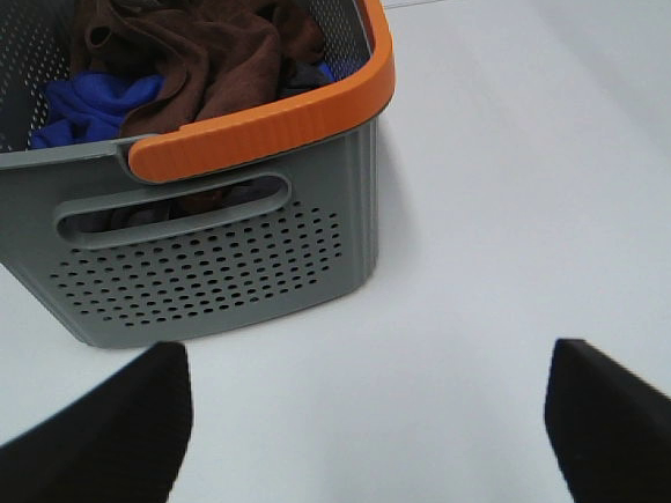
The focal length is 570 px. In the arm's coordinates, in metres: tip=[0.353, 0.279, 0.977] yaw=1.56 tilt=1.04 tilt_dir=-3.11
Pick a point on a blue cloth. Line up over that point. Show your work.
Blue cloth: pixel (93, 106)
Going straight down, the gripper lands: below the image
Gap right in the image ≈ -0.224 m
Gap up in the image ≈ 0.306 m
Image right, in the arm's axes = (cos(yaw), sin(yaw)) = (cos(1.56), sin(1.56)) = (0.011, 1.000)
Image up, in the arm's axes = (-sin(yaw), cos(yaw)) = (-1.000, 0.011)
Move = gap right · image right + gap up · image up = -0.224 · (0.011, 1.000) + 0.306 · (-1.000, 0.011) = (-0.308, -0.221) m
Goal = tip + move = (0.353, 0.279) + (-0.308, -0.221) = (0.045, 0.058) m
Distance to move = √((-0.308)² + (-0.221)²) = 0.379 m
Already lined up (within 0.02 m)? 0.379 ≥ 0.02, so no
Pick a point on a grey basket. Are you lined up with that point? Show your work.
Grey basket: pixel (231, 267)
Going straight down, the gripper lands: below the image
Gap right in the image ≈ -0.093 m
Gap up in the image ≈ 0.152 m
Image right, in the arm's axes = (cos(yaw), sin(yaw)) = (cos(1.56), sin(1.56)) = (0.011, 1.000)
Image up, in the arm's axes = (-sin(yaw), cos(yaw)) = (-1.000, 0.011)
Move = gap right · image right + gap up · image up = -0.093 · (0.011, 1.000) + 0.152 · (-1.000, 0.011) = (-0.153, -0.091) m
Goal = tip + move = (0.353, 0.279) + (-0.153, -0.091) = (0.200, 0.188) m
Distance to move = √((-0.153)² + (-0.091)²) = 0.178 m
Lined up (within 0.02 m)? 0.178 ≥ 0.02, so no
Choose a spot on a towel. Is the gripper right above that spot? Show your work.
Towel: pixel (208, 49)
Going straight down, the gripper lands: below the image
Gap right in the image ≈ -0.141 m
Gap up in the image ≈ 0.363 m
Image right, in the arm's axes = (cos(yaw), sin(yaw)) = (cos(1.56), sin(1.56)) = (0.011, 1.000)
Image up, in the arm's axes = (-sin(yaw), cos(yaw)) = (-1.000, 0.011)
Move = gap right · image right + gap up · image up = -0.141 · (0.011, 1.000) + 0.363 · (-1.000, 0.011) = (-0.365, -0.137) m
Goal = tip + move = (0.353, 0.279) + (-0.365, -0.137) = (-0.012, 0.142) m
Distance to move = √((-0.365)² + (-0.137)²) = 0.390 m
Lined up (within 0.02 m)? 0.390 ≥ 0.02, so no
